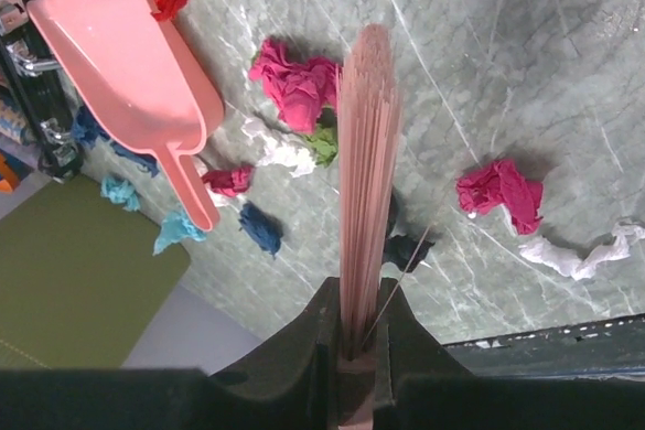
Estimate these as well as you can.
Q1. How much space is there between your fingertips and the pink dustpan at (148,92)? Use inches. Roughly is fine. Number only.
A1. 13

